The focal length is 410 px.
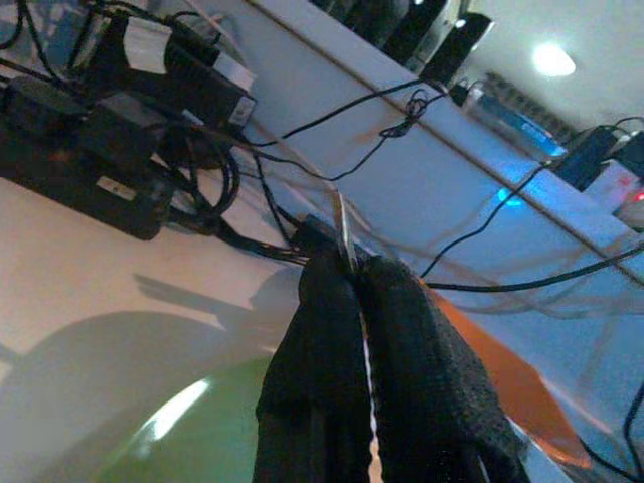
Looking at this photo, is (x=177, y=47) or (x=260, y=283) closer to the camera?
(x=260, y=283)

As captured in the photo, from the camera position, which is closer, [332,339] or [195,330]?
[332,339]

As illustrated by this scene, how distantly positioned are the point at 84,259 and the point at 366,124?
36.2cm

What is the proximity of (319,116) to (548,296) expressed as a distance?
35.6 centimetres

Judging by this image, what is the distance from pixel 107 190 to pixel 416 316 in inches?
10.29

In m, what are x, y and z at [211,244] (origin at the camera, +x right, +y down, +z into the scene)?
(-0.096, -0.001, 0.347)

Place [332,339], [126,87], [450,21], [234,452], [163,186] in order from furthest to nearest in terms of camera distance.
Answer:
[450,21] > [126,87] > [163,186] > [234,452] > [332,339]

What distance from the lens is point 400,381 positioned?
63 mm

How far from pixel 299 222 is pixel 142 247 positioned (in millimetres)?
229

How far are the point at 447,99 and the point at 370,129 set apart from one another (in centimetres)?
9.5

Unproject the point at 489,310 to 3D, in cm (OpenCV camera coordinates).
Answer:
(20.6, 8.2, 50.4)

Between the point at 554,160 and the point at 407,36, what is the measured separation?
0.243m

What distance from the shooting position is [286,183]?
524 millimetres

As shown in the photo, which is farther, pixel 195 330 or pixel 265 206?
pixel 265 206

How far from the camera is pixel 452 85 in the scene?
0.512m

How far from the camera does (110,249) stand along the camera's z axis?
0.258m

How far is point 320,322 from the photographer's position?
6.9 cm

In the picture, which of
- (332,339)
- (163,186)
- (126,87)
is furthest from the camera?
(126,87)

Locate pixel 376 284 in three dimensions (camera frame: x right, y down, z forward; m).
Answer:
(0.011, 0.008, 0.082)

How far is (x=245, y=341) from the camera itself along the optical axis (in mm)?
263

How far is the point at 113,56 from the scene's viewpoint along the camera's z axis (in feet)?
1.332

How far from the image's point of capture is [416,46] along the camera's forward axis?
51.1 centimetres

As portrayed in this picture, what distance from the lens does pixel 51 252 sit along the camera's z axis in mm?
225
